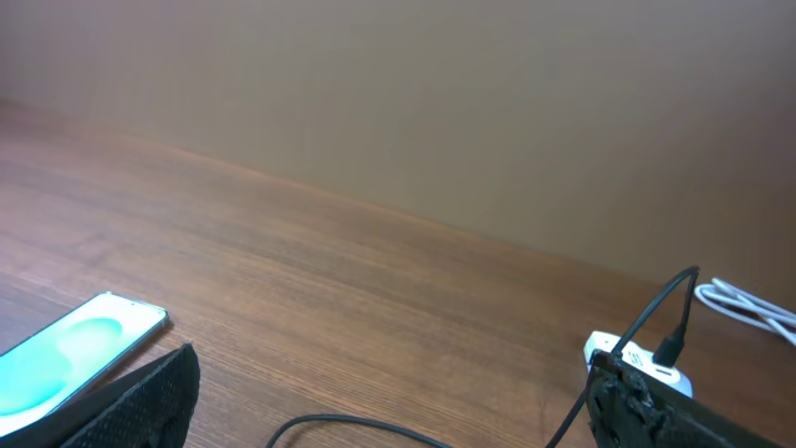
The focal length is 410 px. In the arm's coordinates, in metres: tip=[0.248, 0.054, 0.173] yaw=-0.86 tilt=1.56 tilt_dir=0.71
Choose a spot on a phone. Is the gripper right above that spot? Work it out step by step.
Phone: at (59, 361)
Where the gripper would land: below the picture
Error right in the picture ~ -0.204 m
Error up in the picture ~ 0.139 m
Picture right, in the arm's axes = (cos(yaw), sin(yaw)) = (cos(-0.86), sin(-0.86)) = (0.652, -0.758)
Picture up, in the arm's axes = (-sin(yaw), cos(yaw)) = (0.758, 0.652)
Move = error right * picture right + error up * picture up = -0.204 * (0.652, -0.758) + 0.139 * (0.758, 0.652) = (-0.028, 0.245) m
Goal = tip + move = (0.248, 0.054) + (-0.028, 0.245) = (0.220, 0.299) m
Length of the move = sqrt((-0.028)**2 + 0.245**2) = 0.247 m
Lined up (within 0.02 m)? 0.247 >= 0.02, so no
